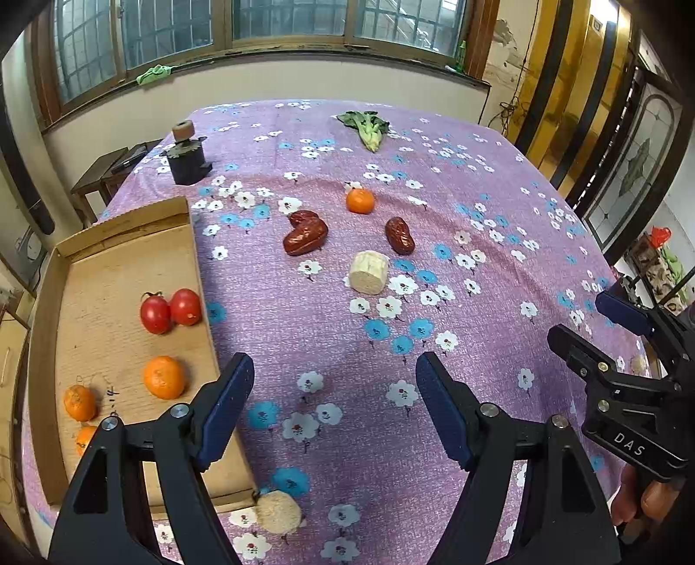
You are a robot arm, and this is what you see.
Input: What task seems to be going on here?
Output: Grippers seem to be sorting food items between the table and a box.
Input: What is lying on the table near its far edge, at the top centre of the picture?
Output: A leafy green vegetable
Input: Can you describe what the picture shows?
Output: Black gripper jaws reach over a table with a purple flowered cloth, where fruit and vegetables lie scattered beside and inside a shallow cardboard box, with windows behind.
Input: The wooden knob located at (183, 131) to the cardboard tray located at (125, 235), how far? Give it in cm. Roughly is fine. Answer in a sentence.
Output: distance from the wooden knob located at (183, 131) to the cardboard tray located at (125, 235) is roughly 17 centimeters
Input: Find the distance between the cardboard tray located at (125, 235) and the camera. Give it in cm. Roughly is fine. Answer in a sentence.
Output: The distance from the camera to the cardboard tray located at (125, 235) is 25 centimeters.
Input: How far into the scene is pixel (368, 509), counting from the camera? Give it in cm. Roughly is fine. Answer in a sentence.
Output: The scene depth at pixel (368, 509) is 14 centimeters.
